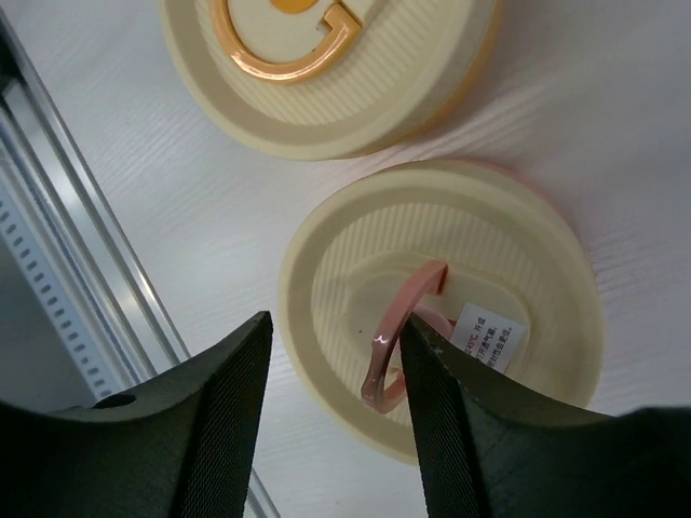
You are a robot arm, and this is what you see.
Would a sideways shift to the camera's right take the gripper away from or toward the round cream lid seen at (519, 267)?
toward
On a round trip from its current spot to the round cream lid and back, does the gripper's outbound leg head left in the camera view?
no
